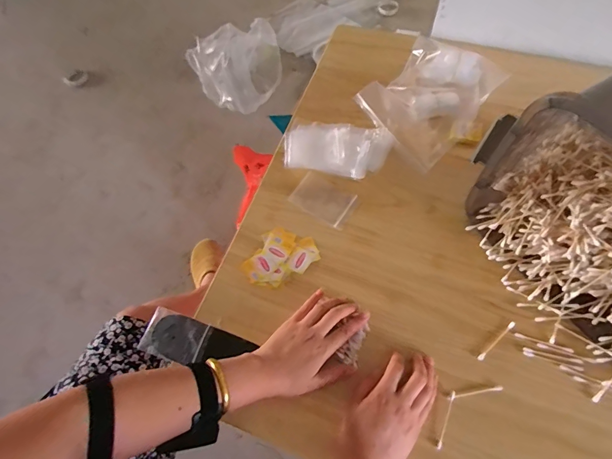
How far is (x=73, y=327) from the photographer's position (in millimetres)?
1086

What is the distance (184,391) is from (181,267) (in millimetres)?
786

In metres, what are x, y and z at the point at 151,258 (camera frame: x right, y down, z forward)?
(-0.473, 0.088, 1.174)

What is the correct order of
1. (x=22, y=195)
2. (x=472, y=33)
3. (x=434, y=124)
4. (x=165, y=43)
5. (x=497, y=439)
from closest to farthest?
(x=497, y=439) → (x=434, y=124) → (x=472, y=33) → (x=22, y=195) → (x=165, y=43)

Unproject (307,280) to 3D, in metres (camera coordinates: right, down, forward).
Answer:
(0.003, 0.078, 0.586)

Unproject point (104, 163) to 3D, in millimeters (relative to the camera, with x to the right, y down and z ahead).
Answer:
(-627, -205, 1192)

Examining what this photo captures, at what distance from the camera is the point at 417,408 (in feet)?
1.542

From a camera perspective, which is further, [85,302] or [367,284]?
[85,302]

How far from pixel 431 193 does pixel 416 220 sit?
53 mm

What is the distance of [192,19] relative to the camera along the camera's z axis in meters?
1.420

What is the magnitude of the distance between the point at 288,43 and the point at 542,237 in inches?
53.15

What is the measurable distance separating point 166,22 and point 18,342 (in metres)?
1.140

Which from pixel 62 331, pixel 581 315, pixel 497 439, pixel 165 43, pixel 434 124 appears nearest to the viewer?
pixel 497 439

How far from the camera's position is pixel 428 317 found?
1.807 feet

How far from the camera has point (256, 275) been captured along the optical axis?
23.30 inches

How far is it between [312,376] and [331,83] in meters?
0.530

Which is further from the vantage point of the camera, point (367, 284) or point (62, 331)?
point (62, 331)

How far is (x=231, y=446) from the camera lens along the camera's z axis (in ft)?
2.991

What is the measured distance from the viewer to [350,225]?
0.615 metres

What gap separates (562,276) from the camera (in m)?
0.519

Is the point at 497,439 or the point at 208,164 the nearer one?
the point at 497,439

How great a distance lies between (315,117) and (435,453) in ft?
1.831

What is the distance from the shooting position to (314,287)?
0.580 m
